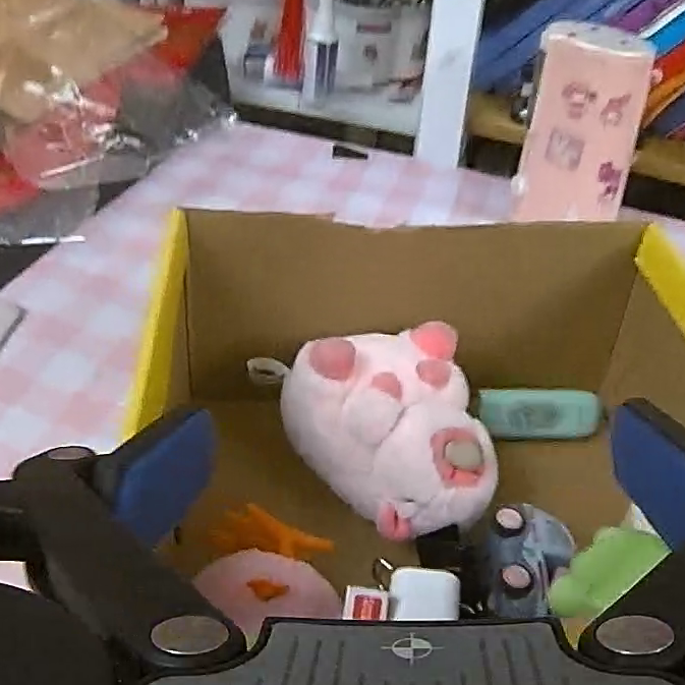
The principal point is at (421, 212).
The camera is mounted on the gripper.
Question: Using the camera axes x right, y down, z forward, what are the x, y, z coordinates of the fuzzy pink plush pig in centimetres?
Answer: (-1.2, 8.1, 31.0)

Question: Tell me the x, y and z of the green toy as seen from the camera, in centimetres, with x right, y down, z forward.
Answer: (6.7, 12.2, 24.7)

